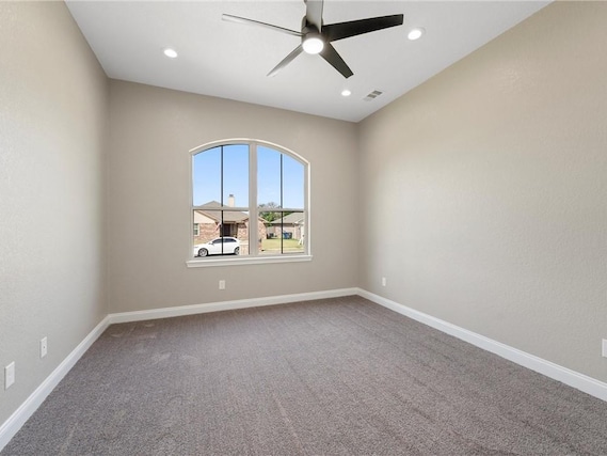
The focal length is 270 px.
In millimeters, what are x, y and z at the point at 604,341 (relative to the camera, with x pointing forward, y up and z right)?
(1799, -792, 2113)

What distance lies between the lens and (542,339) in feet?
7.03

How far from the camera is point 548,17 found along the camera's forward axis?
2.08 m

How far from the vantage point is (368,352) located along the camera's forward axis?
8.46ft

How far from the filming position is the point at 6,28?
1625 mm

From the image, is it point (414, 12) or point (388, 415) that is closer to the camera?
point (388, 415)

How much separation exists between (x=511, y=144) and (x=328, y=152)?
104 inches

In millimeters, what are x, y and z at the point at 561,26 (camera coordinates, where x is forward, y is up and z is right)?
(2006, 1564, 2006)

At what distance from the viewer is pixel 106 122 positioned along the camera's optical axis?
3320 mm

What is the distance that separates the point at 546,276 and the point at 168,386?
10.2 ft

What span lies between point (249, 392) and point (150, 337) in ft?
5.17

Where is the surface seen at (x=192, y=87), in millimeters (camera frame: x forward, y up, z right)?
(3565, 1805, -1407)

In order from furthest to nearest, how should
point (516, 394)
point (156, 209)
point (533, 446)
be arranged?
point (156, 209), point (516, 394), point (533, 446)

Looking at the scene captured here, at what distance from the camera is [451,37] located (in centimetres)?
248

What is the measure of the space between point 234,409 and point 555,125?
318 centimetres

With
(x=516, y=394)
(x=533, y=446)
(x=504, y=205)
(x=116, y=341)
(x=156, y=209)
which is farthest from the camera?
(x=156, y=209)

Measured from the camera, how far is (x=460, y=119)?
2.84 meters

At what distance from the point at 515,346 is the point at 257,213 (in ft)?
11.3

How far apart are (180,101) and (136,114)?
0.56m

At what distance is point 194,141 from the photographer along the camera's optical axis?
3.76 meters

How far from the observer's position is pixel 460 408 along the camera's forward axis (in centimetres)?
176

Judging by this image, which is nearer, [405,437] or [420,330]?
[405,437]

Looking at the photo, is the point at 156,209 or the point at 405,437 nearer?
the point at 405,437
